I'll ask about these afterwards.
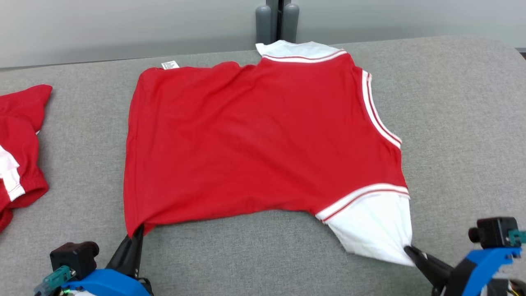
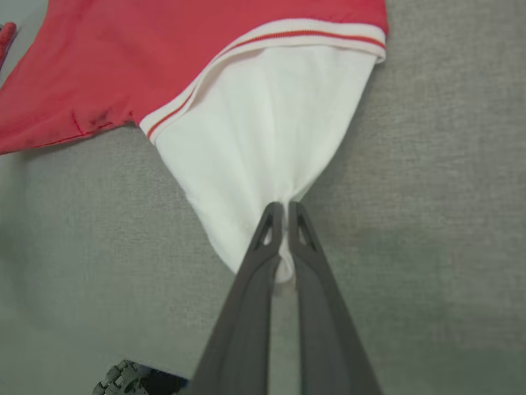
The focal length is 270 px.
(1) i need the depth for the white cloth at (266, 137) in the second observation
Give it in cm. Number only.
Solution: 12.5
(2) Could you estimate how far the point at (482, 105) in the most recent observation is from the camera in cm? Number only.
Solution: 10.0
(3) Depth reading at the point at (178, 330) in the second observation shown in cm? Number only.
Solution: 17.4
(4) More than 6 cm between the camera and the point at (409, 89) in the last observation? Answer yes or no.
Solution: Yes.
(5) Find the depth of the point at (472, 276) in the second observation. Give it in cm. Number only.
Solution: 10.0
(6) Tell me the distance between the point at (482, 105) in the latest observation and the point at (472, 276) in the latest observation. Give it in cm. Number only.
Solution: 7.0
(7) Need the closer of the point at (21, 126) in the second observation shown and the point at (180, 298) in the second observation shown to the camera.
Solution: point at (180, 298) in the second observation shown
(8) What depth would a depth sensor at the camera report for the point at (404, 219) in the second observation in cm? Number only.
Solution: 11.3
